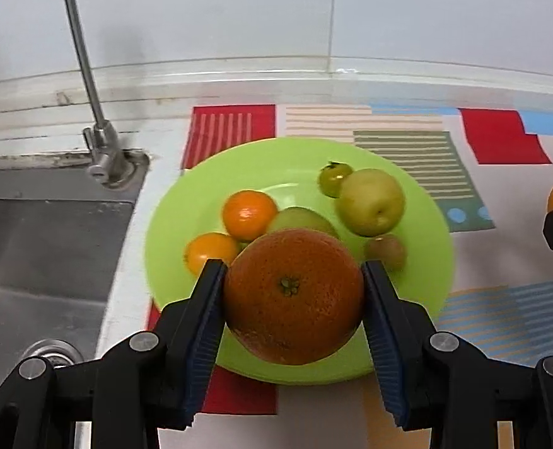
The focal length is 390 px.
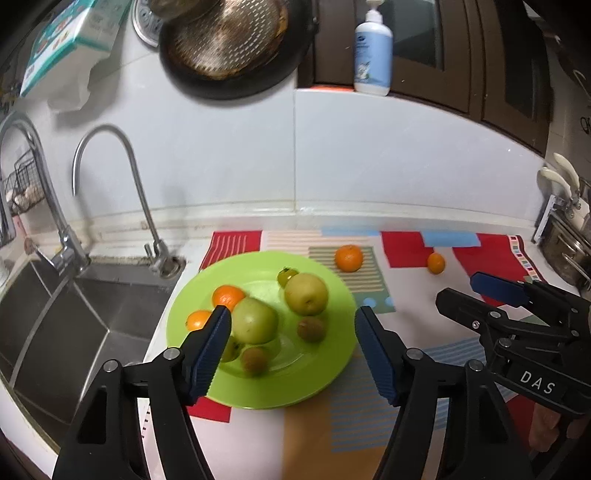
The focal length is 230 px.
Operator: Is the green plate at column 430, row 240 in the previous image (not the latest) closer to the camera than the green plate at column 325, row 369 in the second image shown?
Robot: nope
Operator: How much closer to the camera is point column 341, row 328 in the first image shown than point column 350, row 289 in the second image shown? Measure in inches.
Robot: 7.7
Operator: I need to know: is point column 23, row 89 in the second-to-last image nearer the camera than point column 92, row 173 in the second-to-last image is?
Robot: nope
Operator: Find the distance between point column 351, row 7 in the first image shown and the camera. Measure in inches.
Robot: 13.1
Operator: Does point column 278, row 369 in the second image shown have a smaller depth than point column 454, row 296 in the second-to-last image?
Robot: yep
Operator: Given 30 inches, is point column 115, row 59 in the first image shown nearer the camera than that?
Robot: yep
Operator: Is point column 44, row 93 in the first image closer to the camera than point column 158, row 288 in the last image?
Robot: nope
